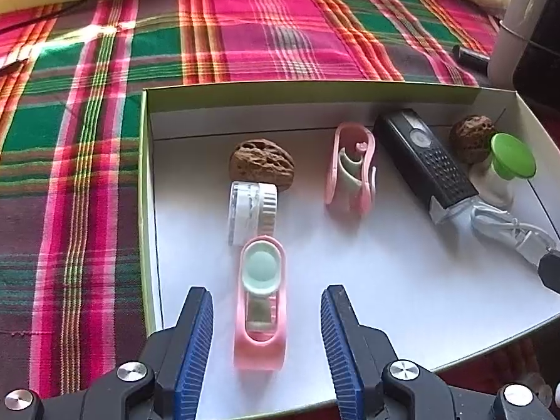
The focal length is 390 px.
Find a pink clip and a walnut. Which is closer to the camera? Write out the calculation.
Pink clip: pixel (259, 336), depth ~ 12.6 cm
Walnut: pixel (256, 161), depth ~ 16.8 cm
Depths: 12.6 < 16.8
Closer to the camera: pink clip
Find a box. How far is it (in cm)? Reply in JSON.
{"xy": [451, 294], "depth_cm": 16.6}
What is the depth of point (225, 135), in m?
0.20
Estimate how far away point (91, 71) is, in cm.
23.3
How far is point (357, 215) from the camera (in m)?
0.18
